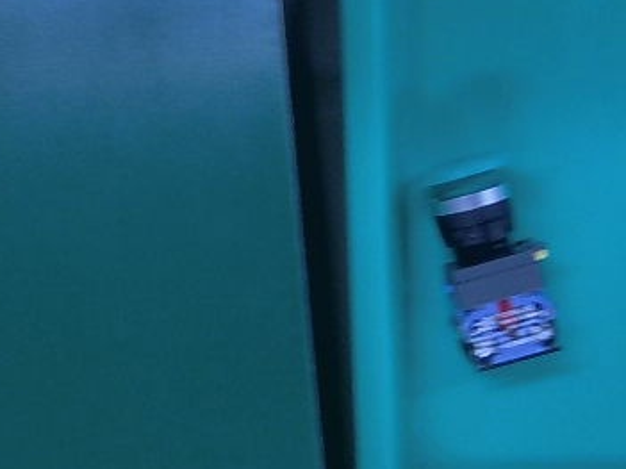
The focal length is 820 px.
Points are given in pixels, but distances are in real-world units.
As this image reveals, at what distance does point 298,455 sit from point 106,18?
0.153m

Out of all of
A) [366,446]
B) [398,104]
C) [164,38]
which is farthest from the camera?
[398,104]

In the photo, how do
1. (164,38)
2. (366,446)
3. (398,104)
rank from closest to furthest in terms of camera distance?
(164,38) < (366,446) < (398,104)

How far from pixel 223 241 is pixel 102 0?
0.278 feet

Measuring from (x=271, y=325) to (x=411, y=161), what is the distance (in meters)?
0.104

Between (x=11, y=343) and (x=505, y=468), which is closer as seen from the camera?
(x=11, y=343)

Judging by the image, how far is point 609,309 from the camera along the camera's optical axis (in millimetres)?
332

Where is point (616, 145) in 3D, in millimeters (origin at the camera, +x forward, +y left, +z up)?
(331, -120, 35)

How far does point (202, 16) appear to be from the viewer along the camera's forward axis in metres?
0.262

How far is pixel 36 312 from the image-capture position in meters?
0.264

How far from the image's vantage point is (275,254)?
265mm

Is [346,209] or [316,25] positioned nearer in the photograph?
[346,209]

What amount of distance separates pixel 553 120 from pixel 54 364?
0.690 ft

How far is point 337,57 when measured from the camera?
333 mm

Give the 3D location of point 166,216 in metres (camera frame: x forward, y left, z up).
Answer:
(0.264, 0.047, 0.006)

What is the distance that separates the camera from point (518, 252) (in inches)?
11.91

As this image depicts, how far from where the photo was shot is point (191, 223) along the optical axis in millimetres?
264

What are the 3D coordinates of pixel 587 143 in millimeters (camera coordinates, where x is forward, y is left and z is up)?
(331, -109, 36)

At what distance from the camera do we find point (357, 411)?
12.30 inches

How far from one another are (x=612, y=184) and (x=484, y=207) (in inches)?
2.64

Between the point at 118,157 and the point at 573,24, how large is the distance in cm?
18.7

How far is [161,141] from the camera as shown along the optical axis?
26.3cm

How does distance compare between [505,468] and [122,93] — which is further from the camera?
[505,468]
